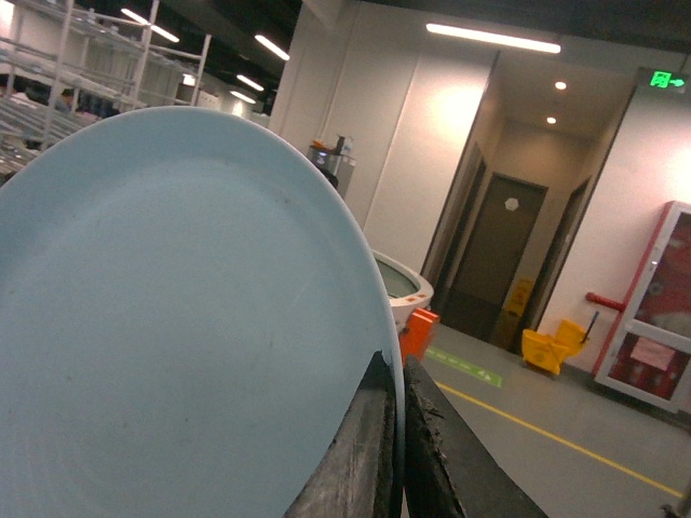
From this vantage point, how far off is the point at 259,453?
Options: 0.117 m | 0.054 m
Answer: 0.117 m
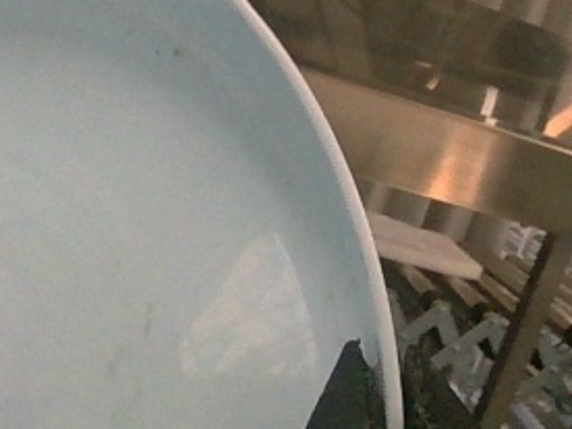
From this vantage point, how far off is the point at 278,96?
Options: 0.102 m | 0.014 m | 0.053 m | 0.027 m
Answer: 0.102 m
